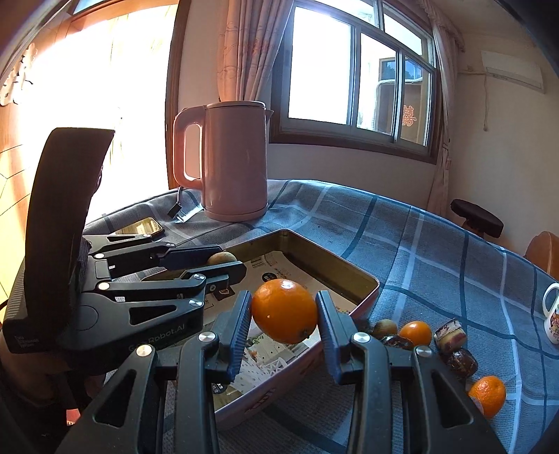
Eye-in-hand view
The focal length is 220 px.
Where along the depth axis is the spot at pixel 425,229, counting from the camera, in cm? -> The camera is separated from the spot at pixel 425,229 by 33.4 cm.
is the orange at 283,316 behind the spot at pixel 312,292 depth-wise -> No.
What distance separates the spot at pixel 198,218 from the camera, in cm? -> The depth of the spot at pixel 198,218 is 41.5 cm.
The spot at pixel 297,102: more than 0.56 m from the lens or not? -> Yes.
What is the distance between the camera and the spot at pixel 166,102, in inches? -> The range from the camera to the spot at pixel 166,102 is 30.3 in.
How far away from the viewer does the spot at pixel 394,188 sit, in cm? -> The distance from the camera to the spot at pixel 394,188 is 166.0 cm.
